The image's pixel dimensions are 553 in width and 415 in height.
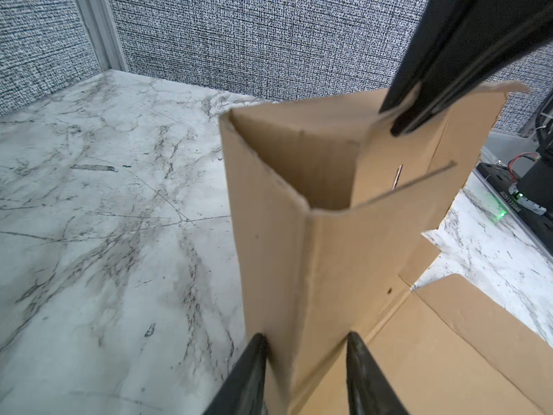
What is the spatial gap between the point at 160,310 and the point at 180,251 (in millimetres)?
48

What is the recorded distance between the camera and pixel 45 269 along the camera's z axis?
0.643 feet

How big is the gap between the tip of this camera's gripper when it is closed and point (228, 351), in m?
0.089

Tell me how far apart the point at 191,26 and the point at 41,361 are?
538 mm

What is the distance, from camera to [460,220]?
0.285m

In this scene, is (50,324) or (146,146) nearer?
(50,324)

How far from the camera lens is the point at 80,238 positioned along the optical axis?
0.217 metres

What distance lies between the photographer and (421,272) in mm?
214

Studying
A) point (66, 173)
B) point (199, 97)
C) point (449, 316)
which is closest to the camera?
point (449, 316)

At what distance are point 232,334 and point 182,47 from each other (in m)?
0.546

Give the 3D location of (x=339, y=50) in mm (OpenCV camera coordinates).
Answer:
(136, -312, 486)

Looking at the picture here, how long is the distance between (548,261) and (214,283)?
388mm

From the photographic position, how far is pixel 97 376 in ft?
0.486

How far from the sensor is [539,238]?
27.2 cm

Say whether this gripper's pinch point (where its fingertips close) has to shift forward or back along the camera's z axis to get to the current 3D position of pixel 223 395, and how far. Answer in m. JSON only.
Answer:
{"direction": "back", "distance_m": 0.029}

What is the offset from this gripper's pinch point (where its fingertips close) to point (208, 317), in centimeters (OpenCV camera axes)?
(-5.9, 2.4, 8.2)

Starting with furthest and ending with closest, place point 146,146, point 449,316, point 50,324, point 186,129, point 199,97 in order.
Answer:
point 199,97 > point 186,129 > point 146,146 > point 449,316 > point 50,324

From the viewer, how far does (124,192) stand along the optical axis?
257mm

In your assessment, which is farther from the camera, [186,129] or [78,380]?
[186,129]

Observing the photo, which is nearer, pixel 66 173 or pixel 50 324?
pixel 50 324

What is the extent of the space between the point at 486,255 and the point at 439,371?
0.165m

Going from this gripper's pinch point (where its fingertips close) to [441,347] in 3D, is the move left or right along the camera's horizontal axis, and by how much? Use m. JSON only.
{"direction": "right", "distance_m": 0.122}

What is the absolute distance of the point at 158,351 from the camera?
158 mm

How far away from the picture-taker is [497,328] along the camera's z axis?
7.24 inches

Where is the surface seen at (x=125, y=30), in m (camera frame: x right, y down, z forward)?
(-0.294, -0.327, 0.502)

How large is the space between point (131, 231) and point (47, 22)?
409 mm

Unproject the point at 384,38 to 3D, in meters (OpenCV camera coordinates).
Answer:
(0.227, -0.330, 0.466)
